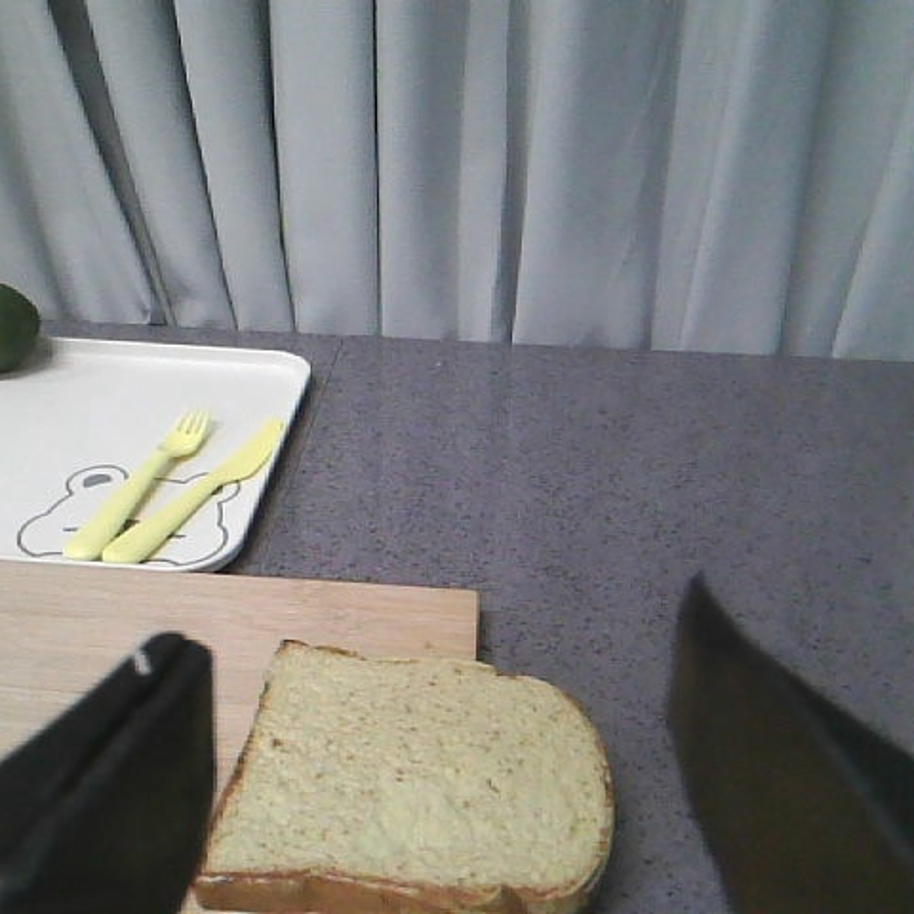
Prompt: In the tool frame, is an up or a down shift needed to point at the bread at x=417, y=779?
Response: Down.

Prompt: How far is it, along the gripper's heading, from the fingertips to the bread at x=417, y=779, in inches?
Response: 7.3 inches forward.

